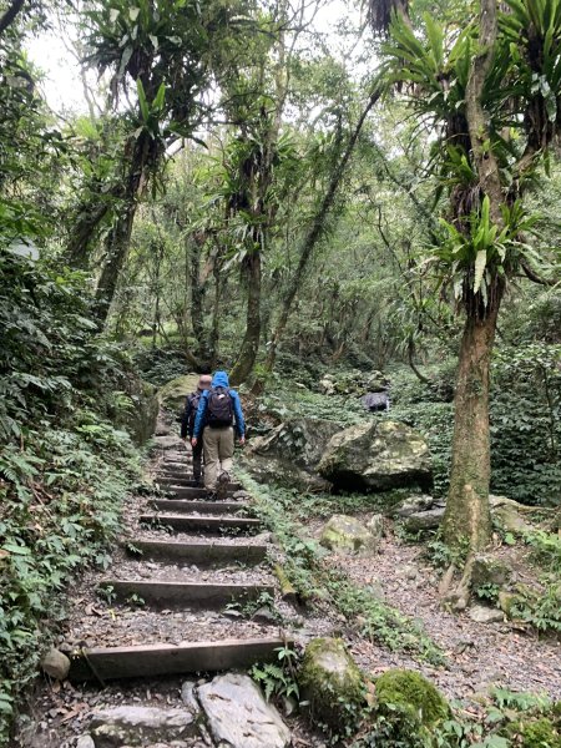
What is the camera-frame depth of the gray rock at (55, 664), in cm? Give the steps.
Edges: (42, 658), (69, 670)
True size parallel to the image plane: about 15.7 cm
Size in pixels = sqrt((69 - 42)^2 + (670 - 658)^2) = 30 px
Focal length: about 460 px
Depth = focal length * true size / size in pixels = 460 * 15.7 / 30 = 240.7 cm
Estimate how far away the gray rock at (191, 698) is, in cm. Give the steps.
Edges: (188, 680), (195, 715)
True size parallel to the image plane: about 19.6 cm
Size in pixels = sqrt((195 - 188)^2 + (715 - 680)^2) = 36 px
Depth = focal length * true size / size in pixels = 460 * 19.6 / 36 = 250.4 cm
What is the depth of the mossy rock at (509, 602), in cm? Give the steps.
Edges: (508, 591), (508, 617)
True size parallel to the image plane: about 24.8 cm
Size in pixels = 617 - 591 = 26 px
Depth = focal length * true size / size in pixels = 460 * 24.8 / 26 = 438.8 cm
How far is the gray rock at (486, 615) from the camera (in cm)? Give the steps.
Edges: (468, 611), (504, 618)
True size parallel to the image plane: about 34.2 cm
Size in pixels = sqrt((504 - 468)^2 + (618 - 611)^2) = 37 px
Depth = focal length * true size / size in pixels = 460 * 34.2 / 37 = 425.2 cm
